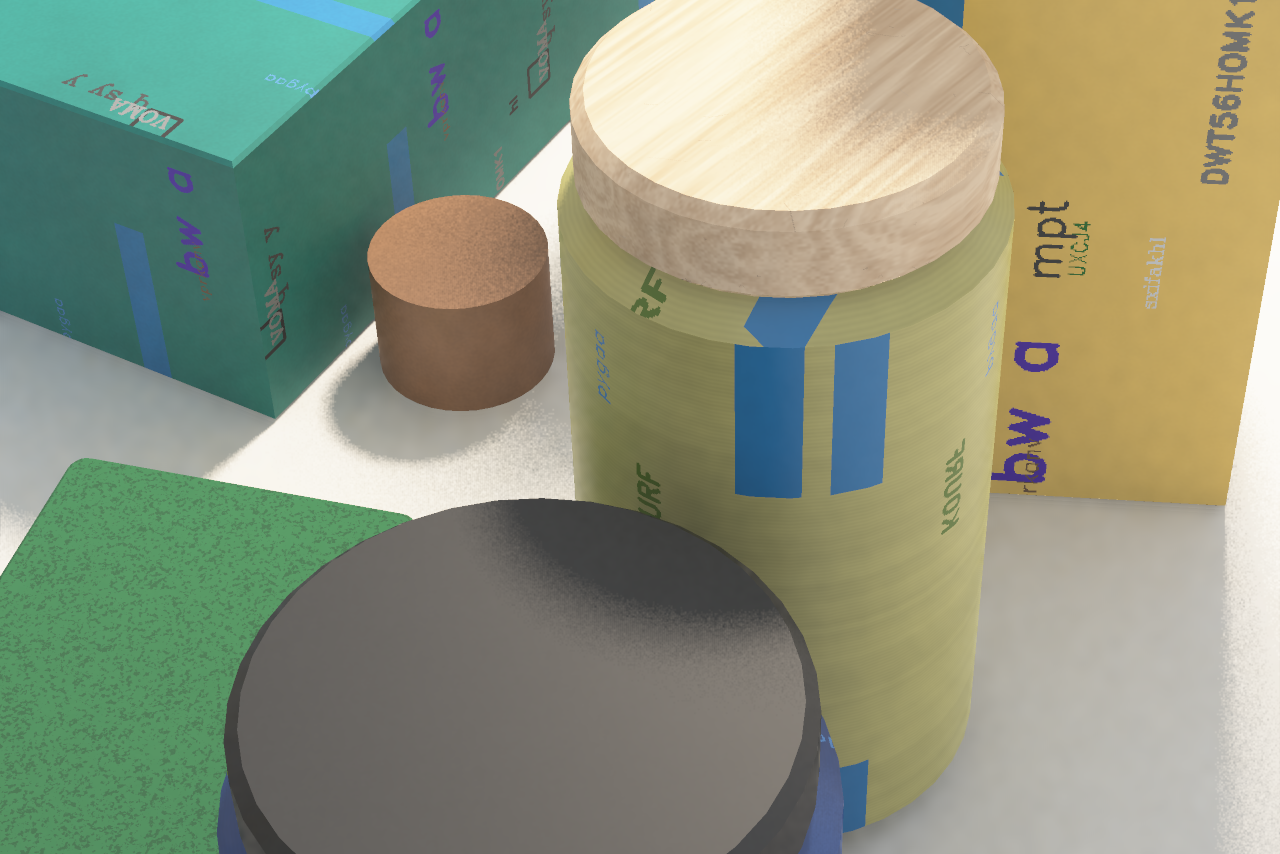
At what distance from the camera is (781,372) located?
35.5 cm

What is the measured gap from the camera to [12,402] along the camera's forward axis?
1.700 ft

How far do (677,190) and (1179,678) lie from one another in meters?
0.16

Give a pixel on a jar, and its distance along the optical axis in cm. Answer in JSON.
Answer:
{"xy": [802, 333], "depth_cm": 35.2}

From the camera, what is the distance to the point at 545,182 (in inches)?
22.30

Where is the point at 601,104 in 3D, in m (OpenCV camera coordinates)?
(-0.005, -0.045, 0.360)

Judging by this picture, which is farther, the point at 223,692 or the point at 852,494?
the point at 223,692

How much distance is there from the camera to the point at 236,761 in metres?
0.33

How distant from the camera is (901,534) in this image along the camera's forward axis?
0.38 metres

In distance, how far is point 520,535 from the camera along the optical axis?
13.90 inches

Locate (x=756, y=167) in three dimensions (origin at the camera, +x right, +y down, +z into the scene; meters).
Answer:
(0.016, -0.035, 0.349)

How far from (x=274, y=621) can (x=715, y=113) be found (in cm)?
9.2

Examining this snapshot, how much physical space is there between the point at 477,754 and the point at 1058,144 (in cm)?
16.7

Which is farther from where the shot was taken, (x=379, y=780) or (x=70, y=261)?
(x=70, y=261)

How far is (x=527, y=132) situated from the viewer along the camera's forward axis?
1.856ft

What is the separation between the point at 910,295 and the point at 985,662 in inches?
4.86

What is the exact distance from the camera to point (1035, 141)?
434mm

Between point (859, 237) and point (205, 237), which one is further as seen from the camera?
point (205, 237)
